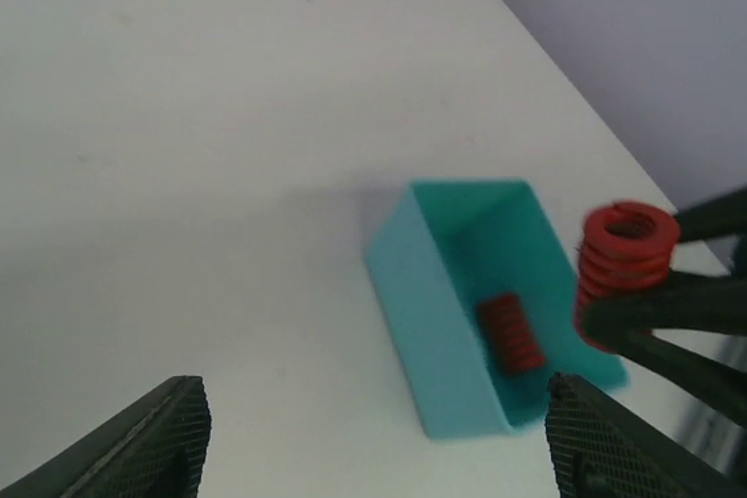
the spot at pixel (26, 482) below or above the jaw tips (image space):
below
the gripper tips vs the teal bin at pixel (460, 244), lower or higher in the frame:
lower
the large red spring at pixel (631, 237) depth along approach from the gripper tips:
8.7 cm
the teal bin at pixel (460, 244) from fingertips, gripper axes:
6.7 cm right, 10.9 cm down, 27.3 cm forward
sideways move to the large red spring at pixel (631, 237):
8.9 cm right
